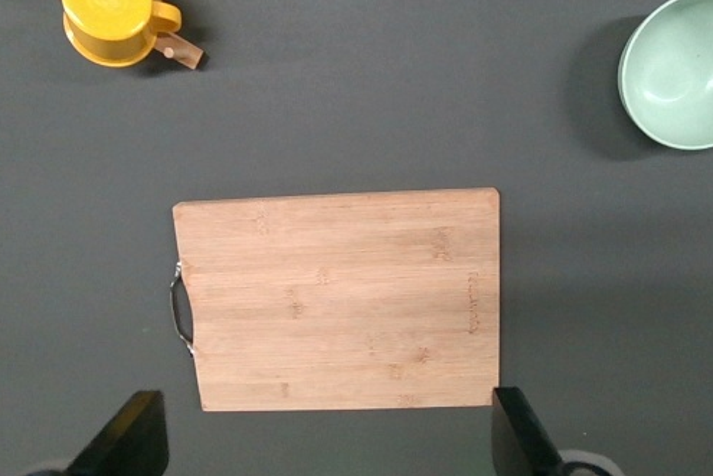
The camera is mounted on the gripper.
Operator: How much space is there between your fingertips and the wooden cutting board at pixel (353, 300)? Tell me briefly.
Robot: Looks like 16.8 inches.
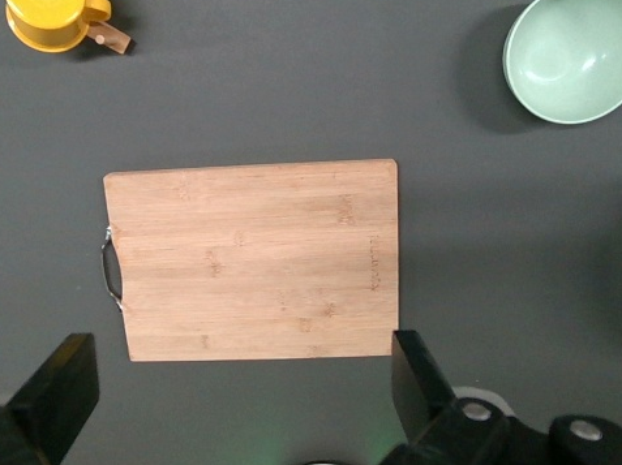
Operator: How much space is there between your fingertips and the wooden cutting board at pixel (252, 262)? Tell me briefly.
Robot: Looks like 17.0 inches.
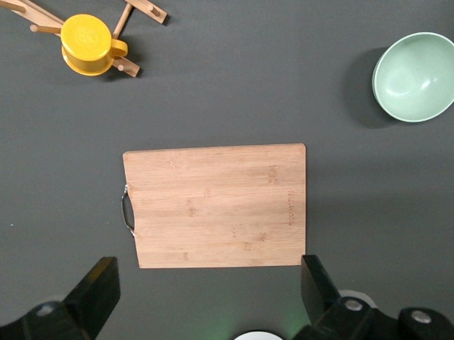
Operator: How much space is there between your fingertips and the wooden cutting board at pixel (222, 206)? Tell me briefly.
Robot: Looks like 16.8 inches.
